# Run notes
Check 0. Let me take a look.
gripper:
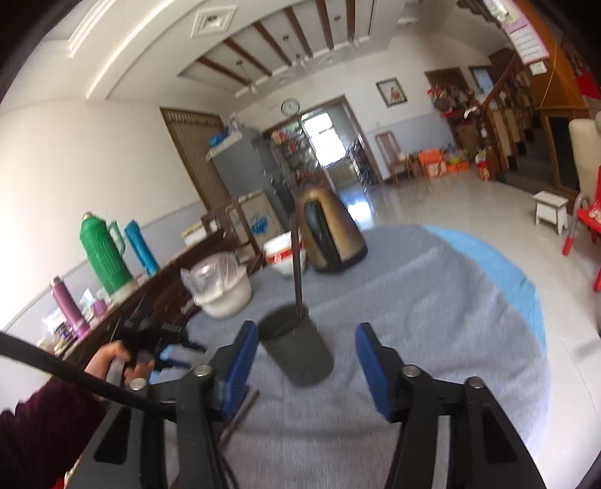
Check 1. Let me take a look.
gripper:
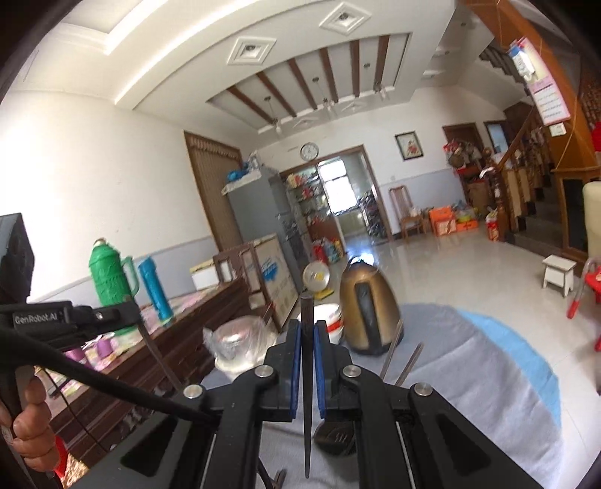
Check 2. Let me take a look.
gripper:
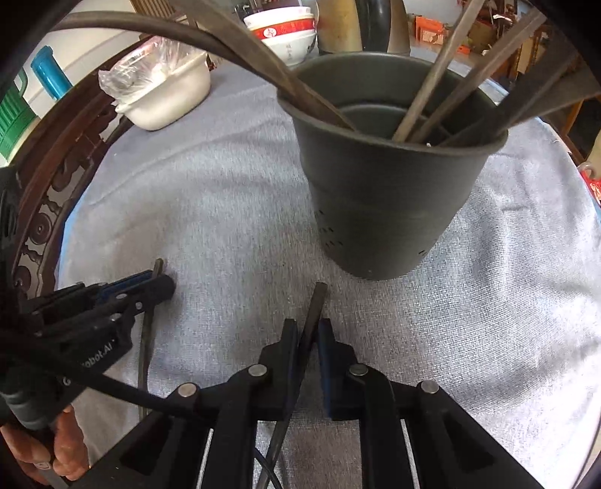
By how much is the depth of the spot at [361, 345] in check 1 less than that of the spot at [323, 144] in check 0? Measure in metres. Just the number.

3.83

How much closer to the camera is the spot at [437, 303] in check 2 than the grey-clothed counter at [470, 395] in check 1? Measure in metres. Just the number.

0.16

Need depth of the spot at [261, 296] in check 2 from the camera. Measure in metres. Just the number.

0.14

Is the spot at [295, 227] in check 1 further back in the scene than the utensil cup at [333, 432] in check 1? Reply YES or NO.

YES

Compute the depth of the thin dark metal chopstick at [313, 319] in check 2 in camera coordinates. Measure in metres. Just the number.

0.13

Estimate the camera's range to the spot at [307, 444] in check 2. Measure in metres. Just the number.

0.10

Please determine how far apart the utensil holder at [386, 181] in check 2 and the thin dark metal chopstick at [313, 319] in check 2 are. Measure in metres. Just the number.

0.09

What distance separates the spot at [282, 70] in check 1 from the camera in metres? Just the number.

2.06

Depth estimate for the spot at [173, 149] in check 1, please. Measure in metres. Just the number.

2.11

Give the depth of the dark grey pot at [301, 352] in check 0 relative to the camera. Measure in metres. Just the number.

0.27

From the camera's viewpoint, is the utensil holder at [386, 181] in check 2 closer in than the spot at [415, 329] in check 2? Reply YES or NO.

YES

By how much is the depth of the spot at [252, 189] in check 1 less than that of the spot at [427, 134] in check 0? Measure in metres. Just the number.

0.70

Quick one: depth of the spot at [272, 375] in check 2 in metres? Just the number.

0.08

